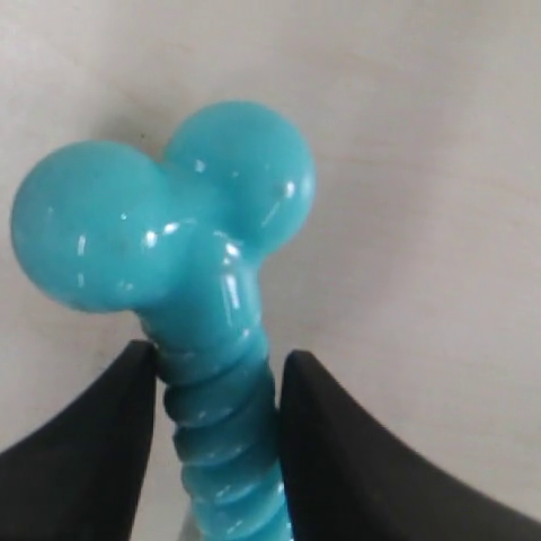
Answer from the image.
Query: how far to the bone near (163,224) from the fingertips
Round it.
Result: ~0.04 m
